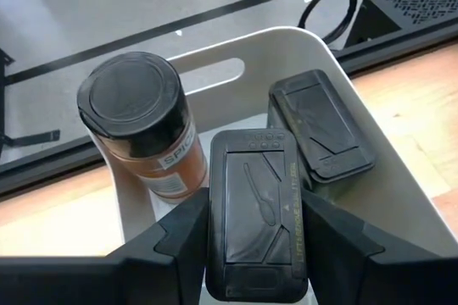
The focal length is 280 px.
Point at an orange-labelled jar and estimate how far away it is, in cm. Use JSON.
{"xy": [134, 113], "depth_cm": 10.8}
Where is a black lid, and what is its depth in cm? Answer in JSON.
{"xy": [131, 94], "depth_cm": 11.1}
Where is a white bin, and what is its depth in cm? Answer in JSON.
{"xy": [282, 51], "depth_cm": 16.4}
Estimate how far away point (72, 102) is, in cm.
128.0
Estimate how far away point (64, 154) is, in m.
0.21
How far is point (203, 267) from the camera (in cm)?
8.9
